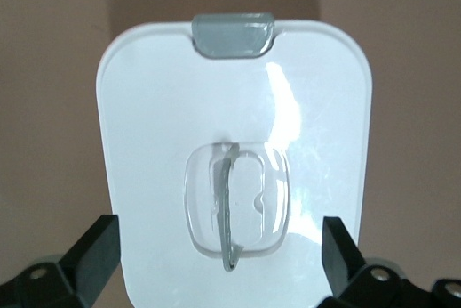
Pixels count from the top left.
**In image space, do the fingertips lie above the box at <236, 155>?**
no

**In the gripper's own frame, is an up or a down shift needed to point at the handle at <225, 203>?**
down

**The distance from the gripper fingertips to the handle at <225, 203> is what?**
14.9 centimeters

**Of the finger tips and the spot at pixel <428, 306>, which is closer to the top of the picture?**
the finger tips

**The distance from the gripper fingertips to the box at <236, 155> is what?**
14.5 centimeters

